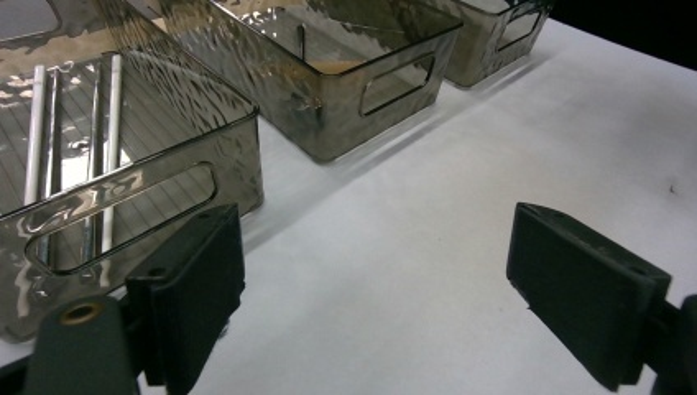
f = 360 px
[request] Find the distance between point (101,86) and the camera. I need it in centimeters. Roughly is fine. Digits only.
[reply] 31
[request] i need the depth for point (620,351)
I need it in centimeters. Roughly is fine. Digits only.
[reply] 7
[request] Report the depth value at point (206,275). I need it in centimeters. Roughly is fine. Digits only.
[reply] 8
[request] Point (610,262) and point (153,48): how much farther off is the second one in centimeters? Roughly is fine. Digits only.
[reply] 20
[request] Can you tell how far point (341,252) is from the camera in centimeters? Roughly is fine. Digits only.
[reply] 23
